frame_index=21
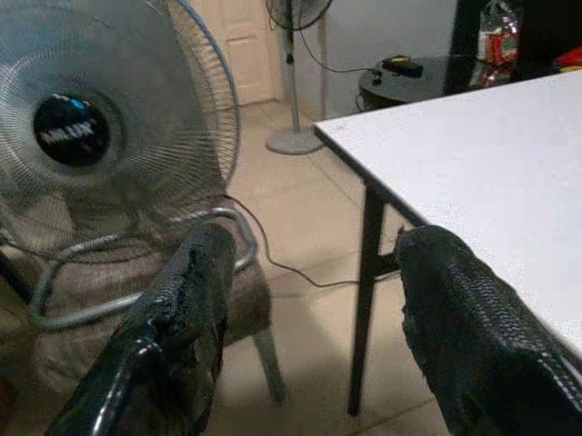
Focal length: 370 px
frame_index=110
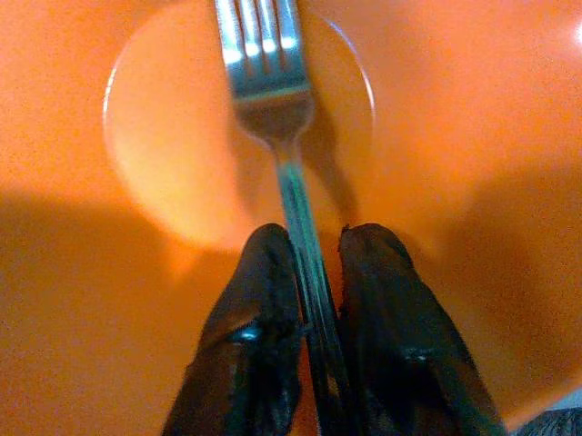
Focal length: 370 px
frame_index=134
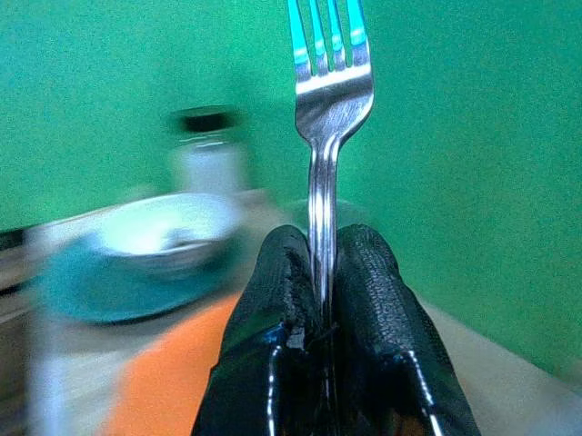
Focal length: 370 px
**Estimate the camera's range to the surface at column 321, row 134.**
0.105m, roughly.

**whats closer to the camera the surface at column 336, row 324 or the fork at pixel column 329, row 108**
The nearer one is the surface at column 336, row 324.

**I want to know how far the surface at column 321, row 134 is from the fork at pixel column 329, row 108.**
It's about 0.009m.

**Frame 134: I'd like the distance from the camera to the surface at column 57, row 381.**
Close to 0.294m.

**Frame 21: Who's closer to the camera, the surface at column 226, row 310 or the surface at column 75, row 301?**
Should be the surface at column 226, row 310.

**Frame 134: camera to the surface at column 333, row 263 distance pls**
The depth is 0.081m.

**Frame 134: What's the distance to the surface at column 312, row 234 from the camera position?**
Roughly 0.085m from the viewpoint.

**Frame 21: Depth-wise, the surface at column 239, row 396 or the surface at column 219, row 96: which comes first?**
Going with the surface at column 219, row 96.

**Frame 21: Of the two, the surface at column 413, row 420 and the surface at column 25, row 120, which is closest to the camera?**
It's the surface at column 25, row 120.

